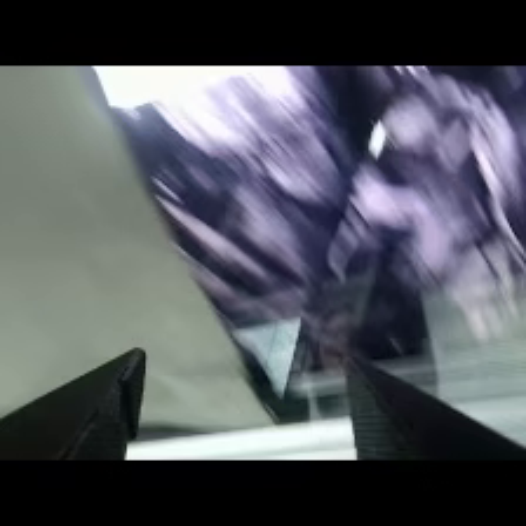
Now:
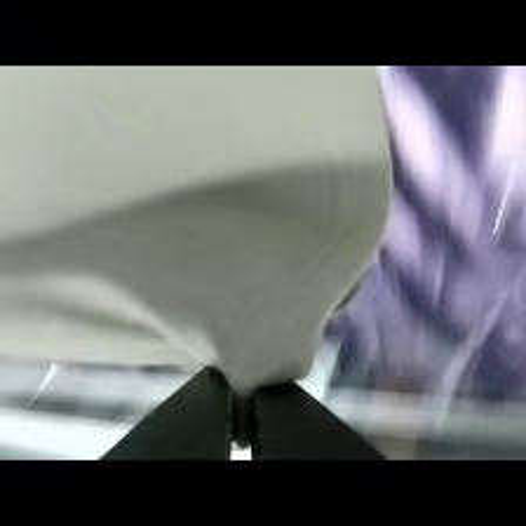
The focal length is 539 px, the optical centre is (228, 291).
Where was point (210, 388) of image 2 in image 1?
on the gripper
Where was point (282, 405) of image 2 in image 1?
on the gripper
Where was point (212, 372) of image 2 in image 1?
on the gripper
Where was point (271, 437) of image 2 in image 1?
on the gripper
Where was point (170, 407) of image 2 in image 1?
on the gripper
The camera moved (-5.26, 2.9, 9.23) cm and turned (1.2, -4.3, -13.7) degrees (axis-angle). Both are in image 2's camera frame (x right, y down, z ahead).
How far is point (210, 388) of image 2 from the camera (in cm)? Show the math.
Same point in image 1: it moves with the camera, so can't triangulate
Estimated depth ≈ 13.2 cm
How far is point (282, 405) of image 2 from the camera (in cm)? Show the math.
Same point in image 1: it moves with the camera, so can't triangulate
Estimated depth ≈ 12.3 cm
